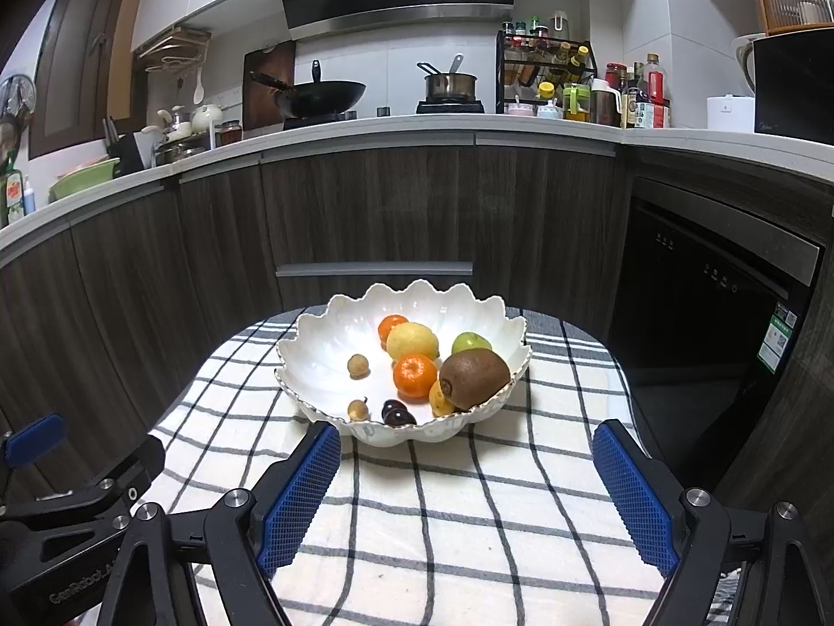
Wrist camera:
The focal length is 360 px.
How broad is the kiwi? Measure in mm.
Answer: 60 mm
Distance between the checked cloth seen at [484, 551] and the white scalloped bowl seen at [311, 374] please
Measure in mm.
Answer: 276 mm
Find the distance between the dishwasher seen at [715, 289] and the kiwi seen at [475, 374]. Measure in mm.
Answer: 449 mm
